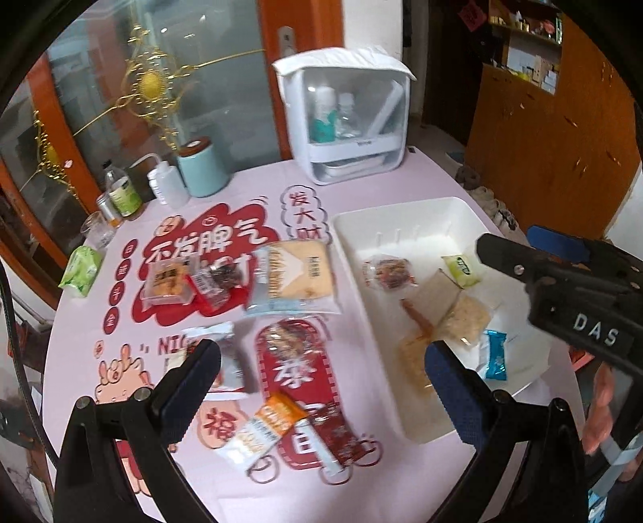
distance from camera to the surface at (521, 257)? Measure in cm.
9.2

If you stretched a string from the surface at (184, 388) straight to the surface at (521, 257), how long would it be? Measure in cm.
15.8

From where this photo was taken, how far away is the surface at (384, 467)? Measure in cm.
22.8

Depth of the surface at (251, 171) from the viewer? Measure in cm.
61.9

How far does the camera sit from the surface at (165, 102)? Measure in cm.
42.6

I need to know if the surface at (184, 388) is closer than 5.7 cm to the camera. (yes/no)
no

